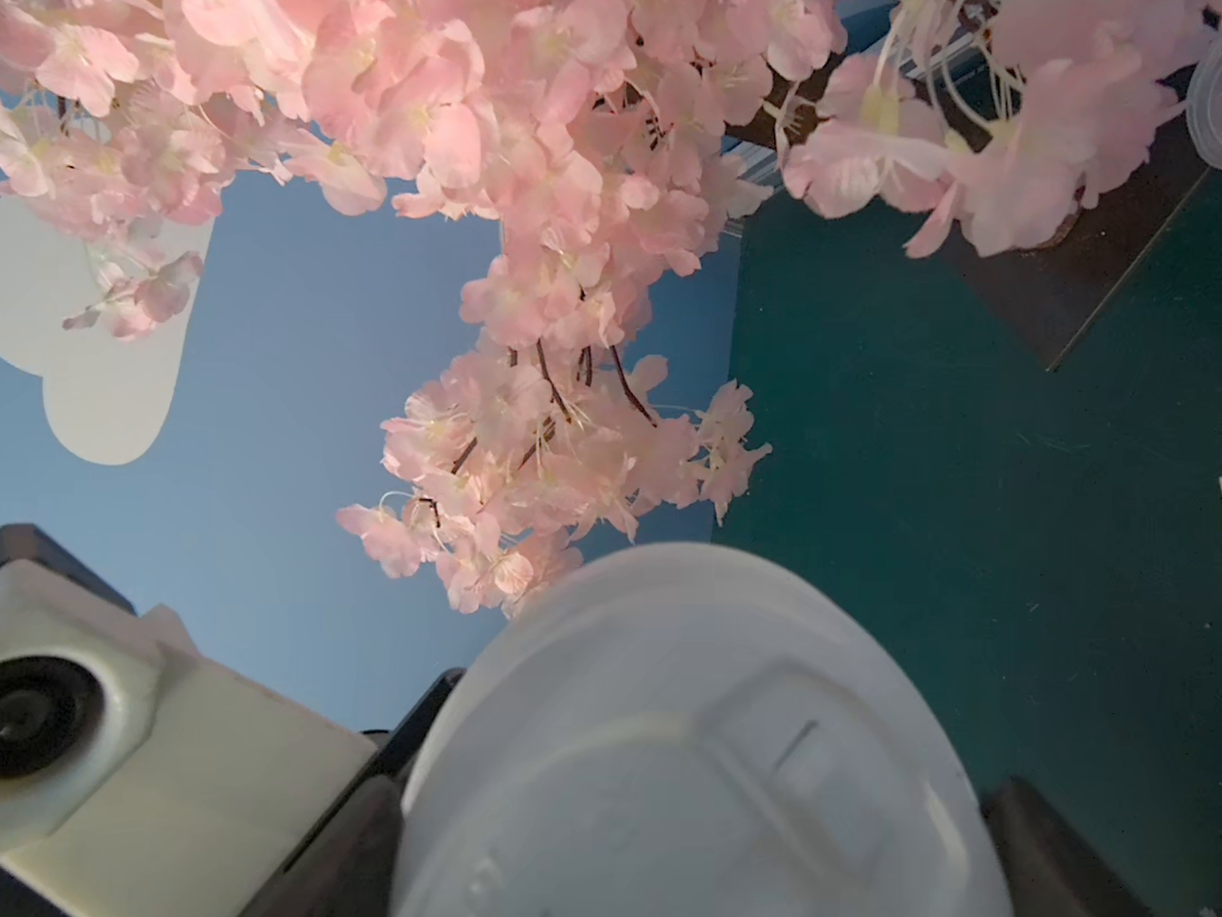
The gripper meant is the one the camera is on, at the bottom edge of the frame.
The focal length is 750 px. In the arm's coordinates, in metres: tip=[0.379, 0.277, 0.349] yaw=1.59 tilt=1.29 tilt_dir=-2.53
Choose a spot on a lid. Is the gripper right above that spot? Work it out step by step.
Lid: pixel (699, 895)
Going straight down, the gripper lands at: (682, 853)
Gap right in the image ≈ 0.013 m
Gap up in the image ≈ -0.004 m
Image right, in the arm's axes = (cos(yaw), sin(yaw)) = (cos(1.59), sin(1.59)) = (-0.019, 1.000)
Image up, in the arm's axes = (-sin(yaw), cos(yaw)) = (-1.000, -0.019)
Move = gap right × image right + gap up × image up = 0.013 × (-0.019, 1.000) + (-0.004) × (-1.000, -0.019) = (0.004, 0.013) m
Goal = tip + move = (0.379, 0.277) + (0.004, 0.013) = (0.383, 0.290) m
Distance to move = √(0.004² + 0.013²) = 0.014 m
Lined up (within 0.02 m)? 0.014 < 0.02, so yes
